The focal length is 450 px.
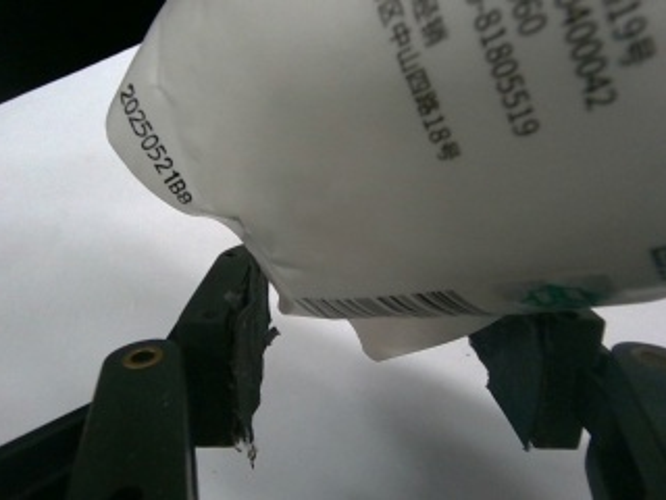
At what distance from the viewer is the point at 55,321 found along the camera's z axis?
17.7cm

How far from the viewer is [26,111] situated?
327mm

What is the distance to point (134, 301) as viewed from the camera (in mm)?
180

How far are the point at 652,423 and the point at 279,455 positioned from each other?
0.326ft

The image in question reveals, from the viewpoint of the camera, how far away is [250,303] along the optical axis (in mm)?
87

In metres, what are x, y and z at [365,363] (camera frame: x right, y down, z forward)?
(0.011, 0.037, 0.149)

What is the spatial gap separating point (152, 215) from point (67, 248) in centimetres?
4.1

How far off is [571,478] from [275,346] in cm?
9.5

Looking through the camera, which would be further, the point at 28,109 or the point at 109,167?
the point at 28,109

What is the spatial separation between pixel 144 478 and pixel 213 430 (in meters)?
0.028

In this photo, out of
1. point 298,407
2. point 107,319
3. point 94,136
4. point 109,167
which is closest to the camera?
point 298,407

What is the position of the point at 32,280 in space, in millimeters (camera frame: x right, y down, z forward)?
(-132, 13, 195)

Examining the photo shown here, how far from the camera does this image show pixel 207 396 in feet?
0.251

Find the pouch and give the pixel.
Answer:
(473,146)

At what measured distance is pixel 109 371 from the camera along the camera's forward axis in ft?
0.215

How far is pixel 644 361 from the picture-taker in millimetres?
69

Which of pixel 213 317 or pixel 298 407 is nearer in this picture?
pixel 213 317

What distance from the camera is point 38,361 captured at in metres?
0.164
